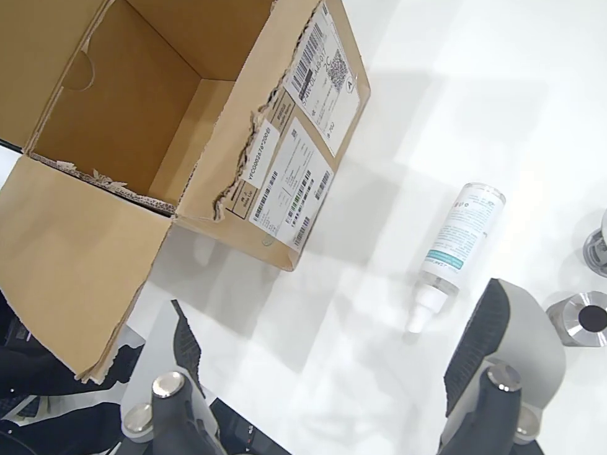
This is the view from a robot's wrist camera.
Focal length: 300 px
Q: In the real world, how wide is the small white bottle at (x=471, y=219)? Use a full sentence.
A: To grasp the small white bottle at (x=471, y=219), the gripper must open about 3.4 centimetres.
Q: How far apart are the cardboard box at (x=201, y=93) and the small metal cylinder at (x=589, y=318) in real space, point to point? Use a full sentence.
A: The real-world distance between the cardboard box at (x=201, y=93) and the small metal cylinder at (x=589, y=318) is approximately 52.8 centimetres.
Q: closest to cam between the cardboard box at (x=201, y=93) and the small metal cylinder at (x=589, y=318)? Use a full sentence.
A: Of the cardboard box at (x=201, y=93) and the small metal cylinder at (x=589, y=318), the camera is closer to the small metal cylinder.
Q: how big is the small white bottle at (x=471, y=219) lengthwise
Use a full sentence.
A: The real-world length of the small white bottle at (x=471, y=219) comes to approximately 14.9 centimetres.
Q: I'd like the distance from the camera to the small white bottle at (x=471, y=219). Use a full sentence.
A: The range from the camera to the small white bottle at (x=471, y=219) is 25.3 centimetres.
